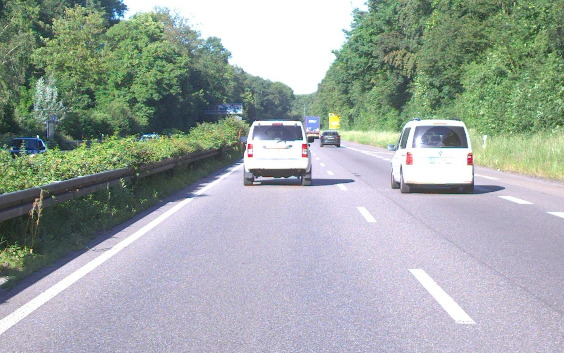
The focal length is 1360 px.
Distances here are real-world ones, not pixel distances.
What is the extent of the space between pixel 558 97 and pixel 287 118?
23633 mm

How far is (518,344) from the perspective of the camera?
9.82 m

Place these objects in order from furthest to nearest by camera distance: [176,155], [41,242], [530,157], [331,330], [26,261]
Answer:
[530,157] > [176,155] > [41,242] > [26,261] > [331,330]

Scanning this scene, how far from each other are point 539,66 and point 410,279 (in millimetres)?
50644

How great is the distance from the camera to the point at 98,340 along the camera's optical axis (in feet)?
32.6

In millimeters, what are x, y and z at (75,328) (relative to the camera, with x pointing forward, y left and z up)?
(10415, 1574, -1153)

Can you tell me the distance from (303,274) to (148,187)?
13.7m

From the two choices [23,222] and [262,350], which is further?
[23,222]

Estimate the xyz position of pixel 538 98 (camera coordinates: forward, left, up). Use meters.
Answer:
(64.75, -12.28, 3.71)

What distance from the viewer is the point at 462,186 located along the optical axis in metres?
32.0

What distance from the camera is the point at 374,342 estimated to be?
991 cm

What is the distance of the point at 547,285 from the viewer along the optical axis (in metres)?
13.7

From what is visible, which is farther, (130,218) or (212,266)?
(130,218)

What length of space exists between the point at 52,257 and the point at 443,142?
17.3 m

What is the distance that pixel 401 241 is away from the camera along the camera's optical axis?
1903cm

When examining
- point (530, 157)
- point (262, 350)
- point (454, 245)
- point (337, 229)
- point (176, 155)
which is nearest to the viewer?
point (262, 350)

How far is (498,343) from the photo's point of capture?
995 cm

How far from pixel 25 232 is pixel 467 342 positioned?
25.0 feet

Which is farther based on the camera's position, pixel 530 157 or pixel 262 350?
pixel 530 157

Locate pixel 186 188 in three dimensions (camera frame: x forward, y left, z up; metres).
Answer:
(31.36, 2.20, -0.27)

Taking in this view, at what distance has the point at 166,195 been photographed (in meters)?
26.9

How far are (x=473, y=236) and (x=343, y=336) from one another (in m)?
10.1

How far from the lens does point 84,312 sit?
445 inches
